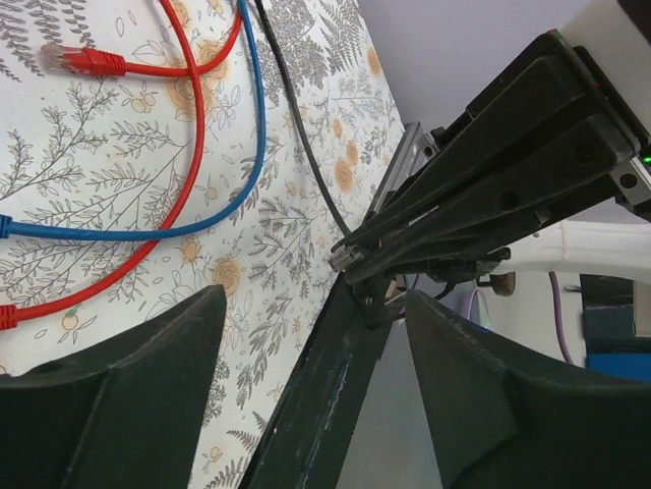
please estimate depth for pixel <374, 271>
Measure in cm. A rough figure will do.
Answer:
20 cm
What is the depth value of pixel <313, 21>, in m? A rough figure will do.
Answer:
0.45 m
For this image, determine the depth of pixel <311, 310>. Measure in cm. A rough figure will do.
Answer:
39 cm
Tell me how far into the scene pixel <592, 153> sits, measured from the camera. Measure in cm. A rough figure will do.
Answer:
15 cm
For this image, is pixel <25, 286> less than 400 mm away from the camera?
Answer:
Yes
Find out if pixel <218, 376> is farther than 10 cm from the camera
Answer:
Yes
